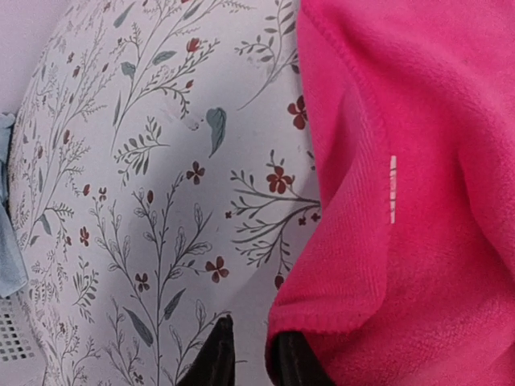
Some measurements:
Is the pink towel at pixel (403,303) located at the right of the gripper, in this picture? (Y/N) Y
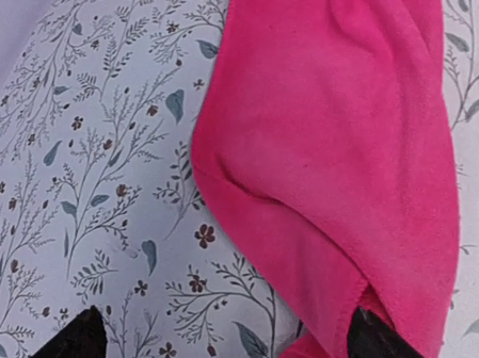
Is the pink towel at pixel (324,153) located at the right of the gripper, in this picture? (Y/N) Y
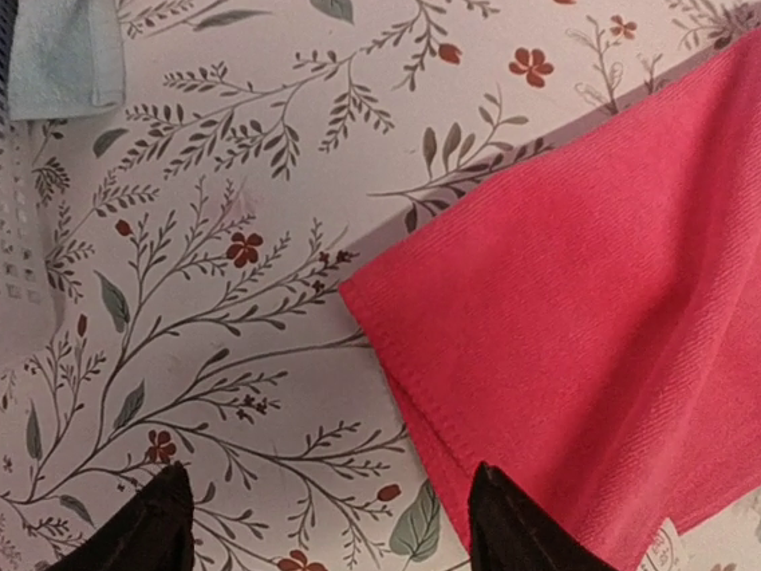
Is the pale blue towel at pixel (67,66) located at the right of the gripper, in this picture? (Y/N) N
